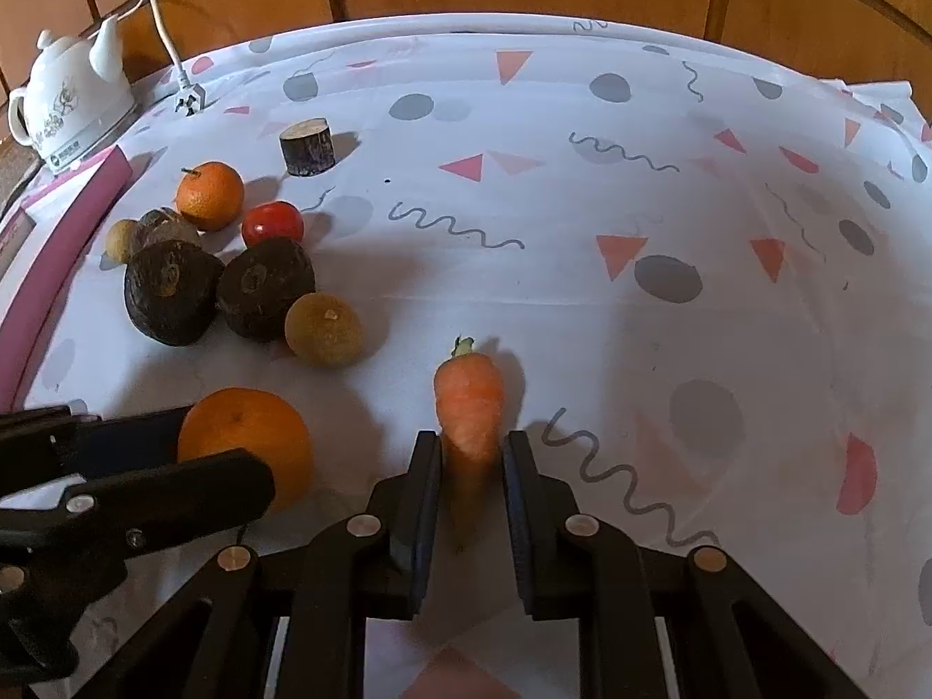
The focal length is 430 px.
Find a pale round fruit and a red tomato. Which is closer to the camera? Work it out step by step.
Pale round fruit: at (324, 332), depth ≈ 13.6 cm
Red tomato: at (270, 219), depth ≈ 17.1 cm
Depths: 13.6 < 17.1
Closer: pale round fruit
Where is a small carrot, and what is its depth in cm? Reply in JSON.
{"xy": [466, 382], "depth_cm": 12.5}
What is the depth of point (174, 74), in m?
0.36
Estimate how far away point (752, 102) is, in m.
0.24
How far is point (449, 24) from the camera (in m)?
0.34
